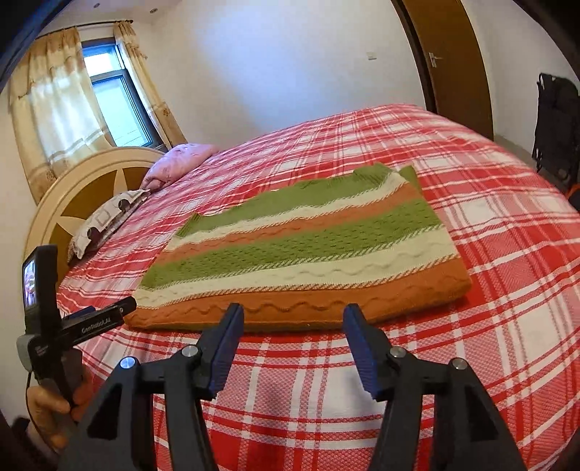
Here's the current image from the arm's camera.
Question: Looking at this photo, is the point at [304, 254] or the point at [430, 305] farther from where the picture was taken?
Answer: The point at [304, 254].

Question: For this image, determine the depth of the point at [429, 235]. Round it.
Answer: 18 centimetres.

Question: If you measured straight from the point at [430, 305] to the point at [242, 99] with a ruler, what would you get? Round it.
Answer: 246 centimetres.

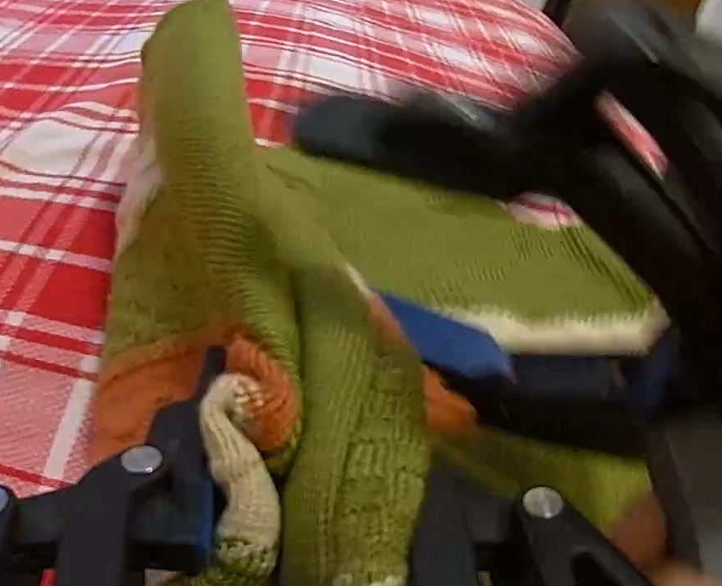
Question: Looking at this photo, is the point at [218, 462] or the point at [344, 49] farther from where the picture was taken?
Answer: The point at [344, 49].

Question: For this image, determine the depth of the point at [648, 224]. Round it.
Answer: 9 centimetres.

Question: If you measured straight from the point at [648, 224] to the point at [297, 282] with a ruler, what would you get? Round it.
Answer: 8 centimetres.

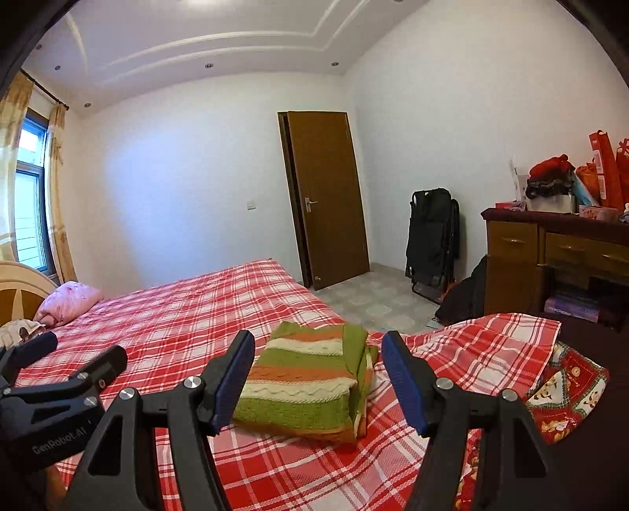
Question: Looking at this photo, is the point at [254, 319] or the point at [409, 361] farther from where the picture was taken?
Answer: The point at [254, 319].

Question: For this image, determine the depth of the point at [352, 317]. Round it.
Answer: 194 centimetres.

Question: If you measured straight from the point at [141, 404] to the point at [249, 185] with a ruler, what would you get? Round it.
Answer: 259 centimetres.

